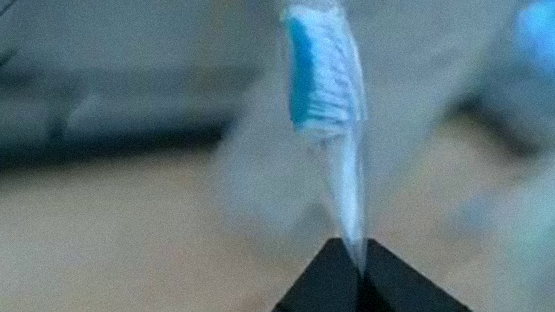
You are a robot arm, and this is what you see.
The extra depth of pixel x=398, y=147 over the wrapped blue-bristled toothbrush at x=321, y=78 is 7.9 inches.
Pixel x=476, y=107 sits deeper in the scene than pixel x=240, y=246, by 14.5 inches.
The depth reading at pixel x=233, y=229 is 13.8 inches.
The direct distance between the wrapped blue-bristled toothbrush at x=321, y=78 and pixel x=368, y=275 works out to 1.7 inches.
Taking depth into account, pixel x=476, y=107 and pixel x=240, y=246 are 18.7 inches apart.
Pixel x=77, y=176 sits 12.8 inches from the camera.
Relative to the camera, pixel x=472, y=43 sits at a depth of 11.0 inches.
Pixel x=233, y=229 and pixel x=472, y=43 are 7.0 inches apart.
